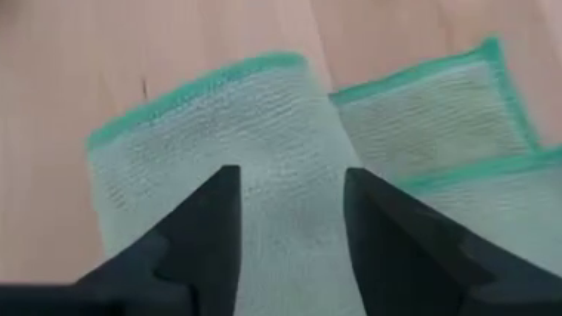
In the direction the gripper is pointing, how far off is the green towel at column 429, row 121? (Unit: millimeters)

66 mm

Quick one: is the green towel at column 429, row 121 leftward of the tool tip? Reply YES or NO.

NO

